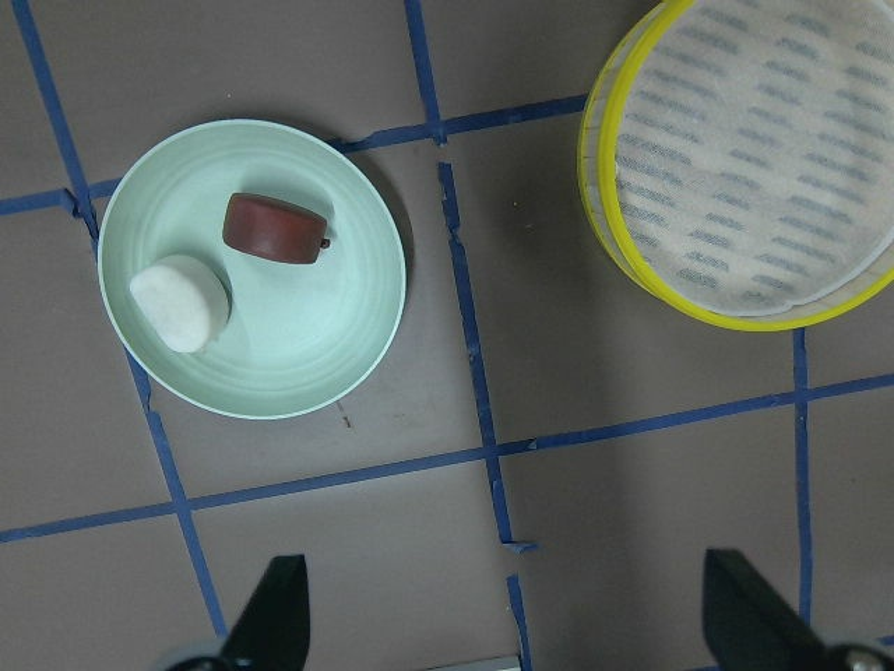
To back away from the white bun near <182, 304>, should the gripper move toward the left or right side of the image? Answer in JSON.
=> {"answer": "right"}
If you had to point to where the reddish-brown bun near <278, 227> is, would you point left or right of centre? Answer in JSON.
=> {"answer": "left"}
